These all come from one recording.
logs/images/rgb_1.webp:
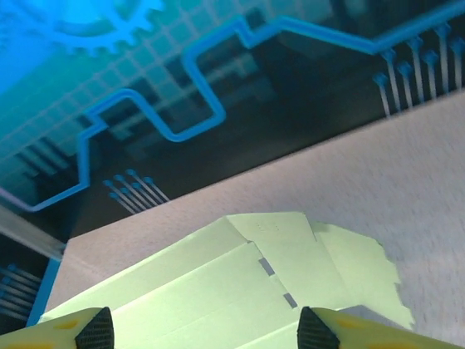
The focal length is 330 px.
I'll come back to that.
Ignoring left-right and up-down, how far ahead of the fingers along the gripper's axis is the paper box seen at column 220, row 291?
about 113 millimetres
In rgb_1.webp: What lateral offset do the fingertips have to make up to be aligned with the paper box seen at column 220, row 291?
12 millimetres to the right
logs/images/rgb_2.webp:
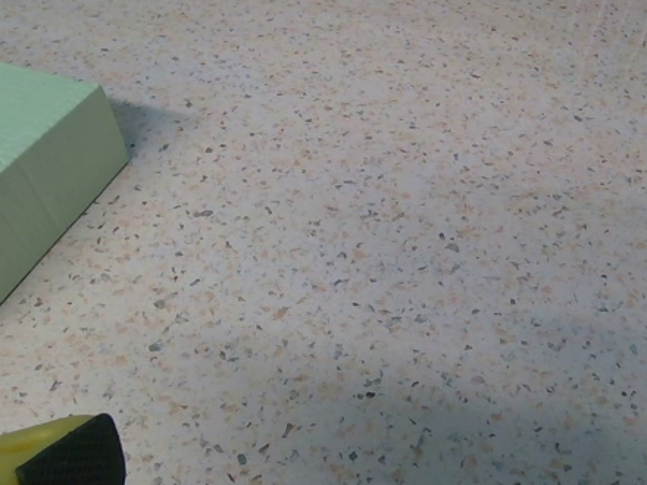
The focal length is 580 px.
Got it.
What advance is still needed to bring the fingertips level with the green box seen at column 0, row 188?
about 112 millimetres
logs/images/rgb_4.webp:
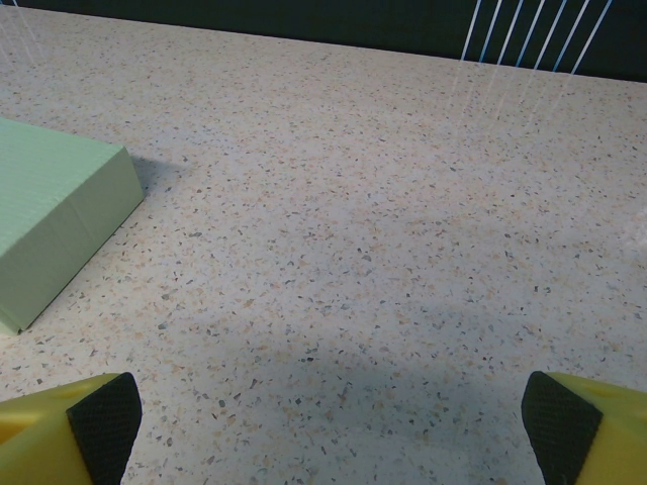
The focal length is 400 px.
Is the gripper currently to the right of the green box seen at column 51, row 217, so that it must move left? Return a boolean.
true
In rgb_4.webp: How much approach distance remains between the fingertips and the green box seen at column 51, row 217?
about 109 millimetres
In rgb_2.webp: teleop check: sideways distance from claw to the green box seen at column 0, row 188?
135 millimetres to the left
